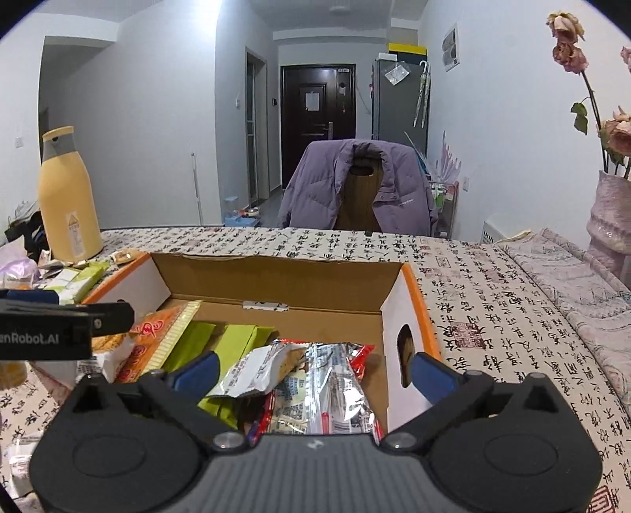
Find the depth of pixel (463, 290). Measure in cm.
Somewhere near 39.9 cm.
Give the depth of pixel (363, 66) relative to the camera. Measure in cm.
About 352.6 cm from the camera.
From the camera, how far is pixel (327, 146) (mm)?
Roughly 1063 mm.
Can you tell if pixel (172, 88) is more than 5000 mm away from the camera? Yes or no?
no
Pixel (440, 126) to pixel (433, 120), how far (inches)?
It comes to 9.7 in.
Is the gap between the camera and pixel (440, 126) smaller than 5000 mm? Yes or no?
yes
